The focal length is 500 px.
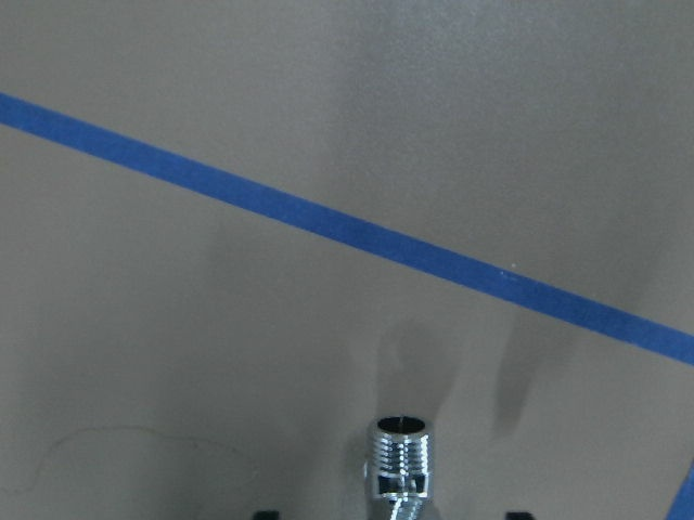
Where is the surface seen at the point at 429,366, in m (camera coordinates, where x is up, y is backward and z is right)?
(-0.038, -0.176, 0.029)

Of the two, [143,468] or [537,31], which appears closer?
[537,31]

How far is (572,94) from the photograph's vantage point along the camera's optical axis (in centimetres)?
16.4

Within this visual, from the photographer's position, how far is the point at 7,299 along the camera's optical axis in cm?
17.7

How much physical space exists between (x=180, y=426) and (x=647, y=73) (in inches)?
7.90

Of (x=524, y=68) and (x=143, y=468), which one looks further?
(x=143, y=468)

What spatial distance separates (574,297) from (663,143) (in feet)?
0.192

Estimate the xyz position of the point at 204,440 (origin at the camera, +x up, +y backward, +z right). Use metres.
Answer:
(-0.066, -0.182, -0.052)

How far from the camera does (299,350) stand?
177mm

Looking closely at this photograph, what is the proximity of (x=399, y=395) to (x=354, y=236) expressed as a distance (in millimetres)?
59

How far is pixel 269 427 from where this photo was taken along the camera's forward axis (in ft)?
0.591

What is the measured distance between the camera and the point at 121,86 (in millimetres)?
167

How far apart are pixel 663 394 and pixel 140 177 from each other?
0.197 m

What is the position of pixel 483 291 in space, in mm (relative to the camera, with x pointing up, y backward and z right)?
(-12, -173, 47)

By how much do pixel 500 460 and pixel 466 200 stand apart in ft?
0.310

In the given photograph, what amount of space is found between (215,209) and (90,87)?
0.190 feet

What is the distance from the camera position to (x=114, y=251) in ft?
0.571

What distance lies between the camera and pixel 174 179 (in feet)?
0.559

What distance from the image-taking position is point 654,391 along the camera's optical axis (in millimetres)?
176

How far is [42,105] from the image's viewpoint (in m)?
0.168

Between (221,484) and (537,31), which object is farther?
(221,484)
